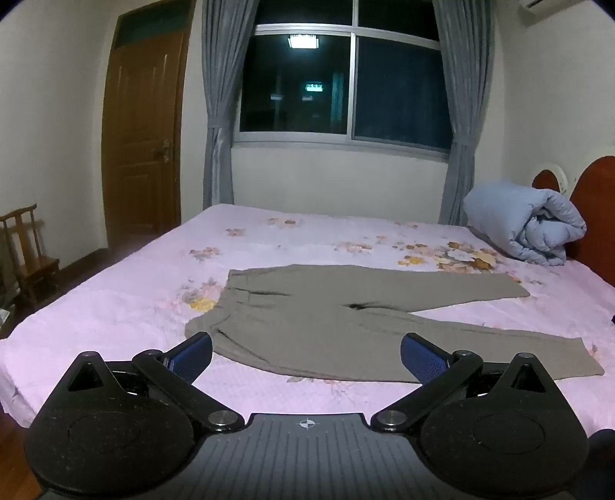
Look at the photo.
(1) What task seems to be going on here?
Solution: The robot seems to be folding or laying out a piece of clothing.
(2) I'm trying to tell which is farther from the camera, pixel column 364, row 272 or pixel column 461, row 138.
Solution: pixel column 461, row 138
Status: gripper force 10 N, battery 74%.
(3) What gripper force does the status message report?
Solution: The reported gripper force is 10 N.
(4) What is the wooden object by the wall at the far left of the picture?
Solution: A wooden chair
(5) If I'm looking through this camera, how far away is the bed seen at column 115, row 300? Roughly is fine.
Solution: 0.5 m
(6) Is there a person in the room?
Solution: No, nobody is visible.
